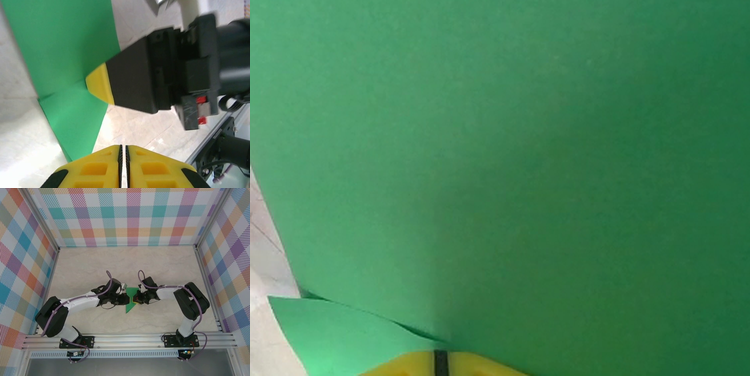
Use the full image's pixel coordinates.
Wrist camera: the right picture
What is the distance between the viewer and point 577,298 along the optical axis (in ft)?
0.235

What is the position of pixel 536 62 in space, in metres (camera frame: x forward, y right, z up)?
(0.062, 0.004, 0.015)

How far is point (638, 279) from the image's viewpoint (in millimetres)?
65

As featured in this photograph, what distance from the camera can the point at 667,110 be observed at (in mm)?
55

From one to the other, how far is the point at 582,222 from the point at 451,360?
0.115ft

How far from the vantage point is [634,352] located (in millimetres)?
69

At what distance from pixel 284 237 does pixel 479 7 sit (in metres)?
0.081

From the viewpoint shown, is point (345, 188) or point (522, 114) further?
point (345, 188)

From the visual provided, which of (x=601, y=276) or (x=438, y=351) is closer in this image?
(x=601, y=276)

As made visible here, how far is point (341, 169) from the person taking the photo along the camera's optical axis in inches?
3.71

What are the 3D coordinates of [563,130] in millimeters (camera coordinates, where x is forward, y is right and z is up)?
(63, 7, 7)

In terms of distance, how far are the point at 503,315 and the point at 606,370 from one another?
0.017 meters

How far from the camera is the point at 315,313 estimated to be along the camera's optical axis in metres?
0.117

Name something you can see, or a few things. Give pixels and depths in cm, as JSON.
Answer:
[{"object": "green paper", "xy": [550, 101], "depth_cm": 6.3}]

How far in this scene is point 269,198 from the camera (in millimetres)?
117

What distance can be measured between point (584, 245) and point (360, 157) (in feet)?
0.141

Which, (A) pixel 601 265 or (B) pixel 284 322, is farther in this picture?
(B) pixel 284 322

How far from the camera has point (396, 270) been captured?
9.5cm
